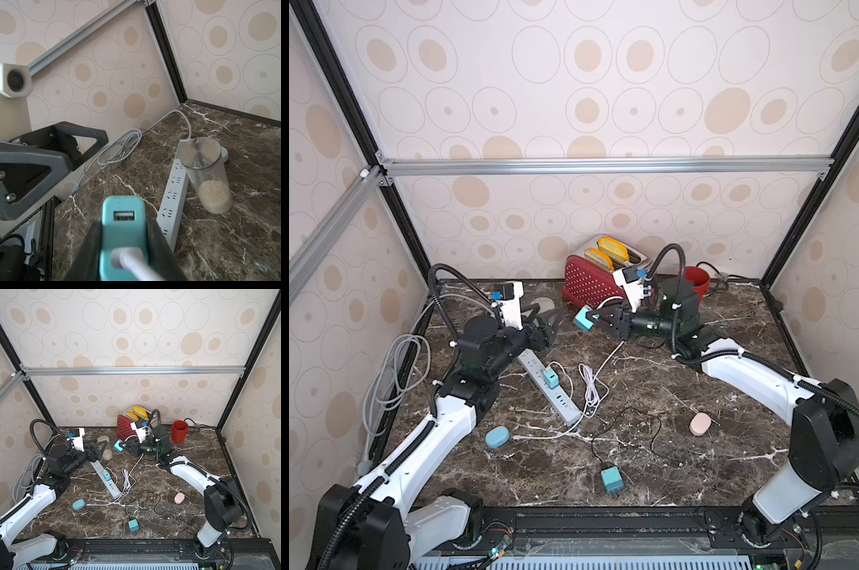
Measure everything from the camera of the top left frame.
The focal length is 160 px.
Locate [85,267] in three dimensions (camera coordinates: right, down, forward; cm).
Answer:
(-2.2, 4.6, 6.0)

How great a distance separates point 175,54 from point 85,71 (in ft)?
1.203

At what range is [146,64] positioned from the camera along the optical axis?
0.659m

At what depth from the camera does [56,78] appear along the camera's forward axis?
52.5 centimetres

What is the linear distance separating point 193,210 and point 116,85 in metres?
0.491

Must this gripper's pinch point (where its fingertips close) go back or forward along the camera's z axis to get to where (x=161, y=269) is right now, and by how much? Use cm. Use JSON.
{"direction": "back", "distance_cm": 3.3}

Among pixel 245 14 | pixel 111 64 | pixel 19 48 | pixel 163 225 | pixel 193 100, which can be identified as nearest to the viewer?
pixel 163 225

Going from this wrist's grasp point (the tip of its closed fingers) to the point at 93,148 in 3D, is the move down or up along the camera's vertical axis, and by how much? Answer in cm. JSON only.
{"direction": "up", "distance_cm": 4.0}

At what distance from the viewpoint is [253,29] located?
0.406 meters

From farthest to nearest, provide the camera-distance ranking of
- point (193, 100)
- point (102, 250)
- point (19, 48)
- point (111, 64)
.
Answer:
point (193, 100) → point (111, 64) → point (19, 48) → point (102, 250)

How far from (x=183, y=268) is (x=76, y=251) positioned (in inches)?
11.89

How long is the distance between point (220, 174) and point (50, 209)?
639 mm

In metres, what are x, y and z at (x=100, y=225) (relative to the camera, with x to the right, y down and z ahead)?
(-0.022, 0.044, 0.085)

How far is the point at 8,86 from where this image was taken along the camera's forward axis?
0.147 m

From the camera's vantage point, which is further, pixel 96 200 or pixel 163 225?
pixel 96 200

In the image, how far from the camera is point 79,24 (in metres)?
0.500

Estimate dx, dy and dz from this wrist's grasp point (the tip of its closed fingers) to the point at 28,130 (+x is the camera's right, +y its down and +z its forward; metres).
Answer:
(-0.130, -0.062, 0.087)

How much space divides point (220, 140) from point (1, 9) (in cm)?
72.4

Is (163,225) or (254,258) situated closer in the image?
(254,258)

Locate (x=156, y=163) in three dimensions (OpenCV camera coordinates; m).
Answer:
(0.051, 0.071, 0.538)

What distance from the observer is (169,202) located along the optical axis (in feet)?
1.260

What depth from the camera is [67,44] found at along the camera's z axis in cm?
48.3

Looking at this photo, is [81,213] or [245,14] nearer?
[245,14]

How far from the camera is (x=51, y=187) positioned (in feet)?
0.415

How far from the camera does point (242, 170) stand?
1.309ft

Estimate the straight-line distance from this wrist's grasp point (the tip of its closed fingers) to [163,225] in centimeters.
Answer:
29.3

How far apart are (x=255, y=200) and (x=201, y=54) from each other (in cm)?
44.5
